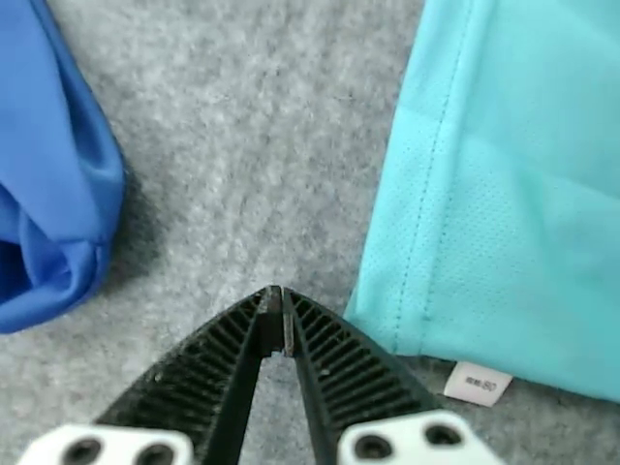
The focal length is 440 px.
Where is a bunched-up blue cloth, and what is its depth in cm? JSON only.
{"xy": [48, 194], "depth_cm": 11.4}
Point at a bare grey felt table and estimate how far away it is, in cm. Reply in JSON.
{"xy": [253, 145], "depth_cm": 13.6}
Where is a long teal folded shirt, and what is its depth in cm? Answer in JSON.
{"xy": [504, 194], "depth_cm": 11.8}
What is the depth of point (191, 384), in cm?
8.9
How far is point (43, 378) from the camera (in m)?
0.14
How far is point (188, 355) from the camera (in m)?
0.10
